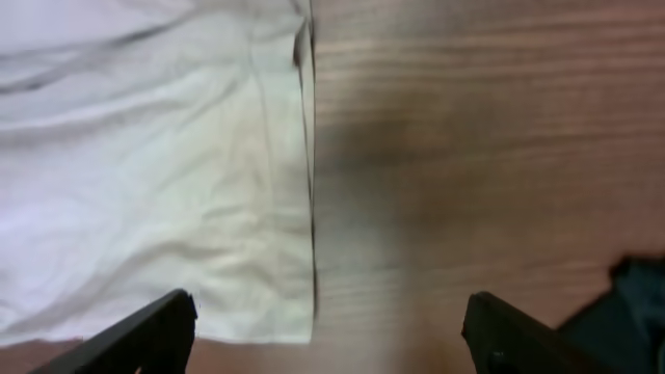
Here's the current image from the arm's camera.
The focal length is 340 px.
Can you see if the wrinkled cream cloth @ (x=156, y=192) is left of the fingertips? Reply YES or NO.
YES
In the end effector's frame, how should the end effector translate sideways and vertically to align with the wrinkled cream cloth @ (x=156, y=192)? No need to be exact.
Move 14 centimeters left and 4 centimeters down.
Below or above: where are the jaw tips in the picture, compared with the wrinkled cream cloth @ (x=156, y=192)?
In the picture, the jaw tips are below the wrinkled cream cloth @ (x=156, y=192).
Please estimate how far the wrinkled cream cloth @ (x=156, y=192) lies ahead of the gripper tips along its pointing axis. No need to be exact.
17 centimeters or so.
